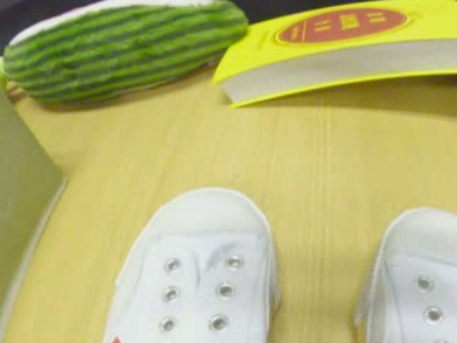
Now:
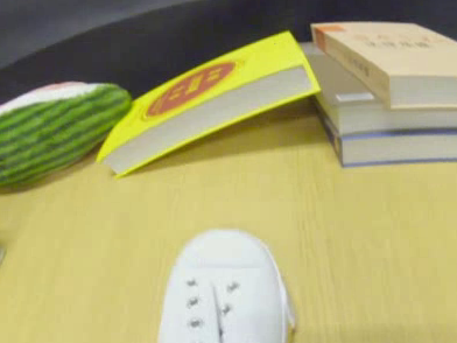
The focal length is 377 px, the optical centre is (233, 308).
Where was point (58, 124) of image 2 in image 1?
[162, 32]
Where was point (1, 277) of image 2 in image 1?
[62, 217]
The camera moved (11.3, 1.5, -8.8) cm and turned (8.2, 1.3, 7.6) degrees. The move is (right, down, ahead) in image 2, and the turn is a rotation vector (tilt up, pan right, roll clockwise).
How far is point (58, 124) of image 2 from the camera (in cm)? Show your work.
Match in image 1: (162, 32)
Lens distortion: too large to triangulate
Depth ≈ 39.2 cm
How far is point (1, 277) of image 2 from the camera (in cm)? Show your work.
Match in image 1: (62, 217)
Lens distortion: too large to triangulate
Depth ≈ 37.9 cm
